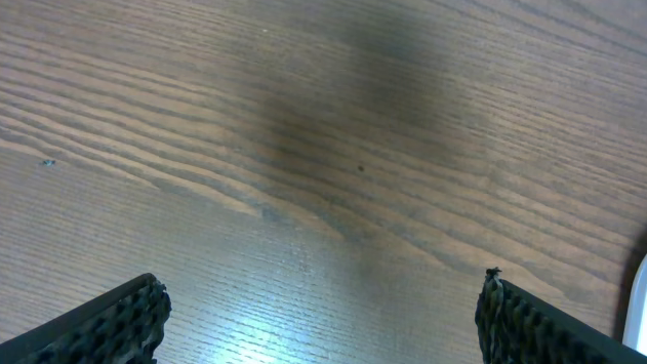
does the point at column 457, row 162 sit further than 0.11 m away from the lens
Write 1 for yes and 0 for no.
1

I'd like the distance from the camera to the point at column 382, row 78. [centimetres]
25.0

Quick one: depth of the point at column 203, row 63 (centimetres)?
24.8

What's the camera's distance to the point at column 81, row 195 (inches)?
9.2

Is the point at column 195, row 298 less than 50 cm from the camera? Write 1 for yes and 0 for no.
1

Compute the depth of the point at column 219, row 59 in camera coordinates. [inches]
9.8

